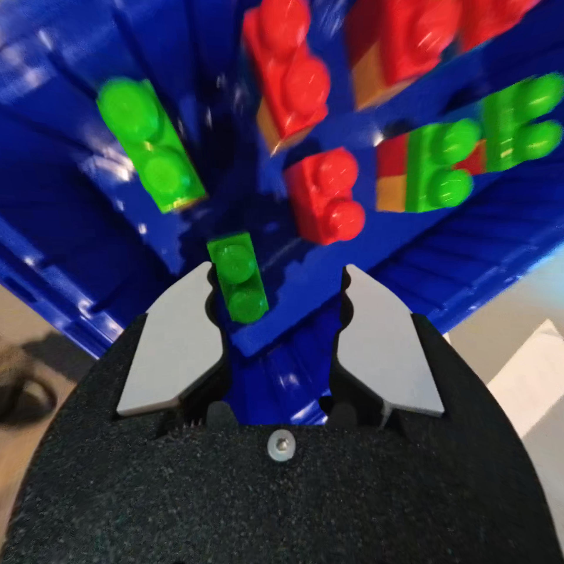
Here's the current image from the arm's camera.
Prompt: I want to know how far the white sheet at column 534, row 381 is from the blue bin at column 61, row 213. I need it in centimetres.
Response: 71.7

Prompt: Now find how far the surface at column 377, row 77 is from the small green two-stud block at column 239, row 280. I need it in centimetres.
Response: 18.9

Prompt: Estimate how far from the lens the blue bin at column 61, row 213 is. I need it in centimetres.
Response: 14.6

Prompt: How far is the surface at column 252, row 538 from me, looking through this camera (centimetres)?
Response: 3.7

Prompt: From where this photo was taken, how far away is the white sheet at column 534, row 381 (centimetres)?
Response: 44.5

Prompt: Tell me the distance between the camera and the small green two-stud block at column 239, row 280. I need it in centimetres.
Response: 16.0

Prompt: Taking depth into account, what's the distance between the surface at column 200, row 27 and the surface at column 436, row 61 (centimetres)?
Response: 15.5

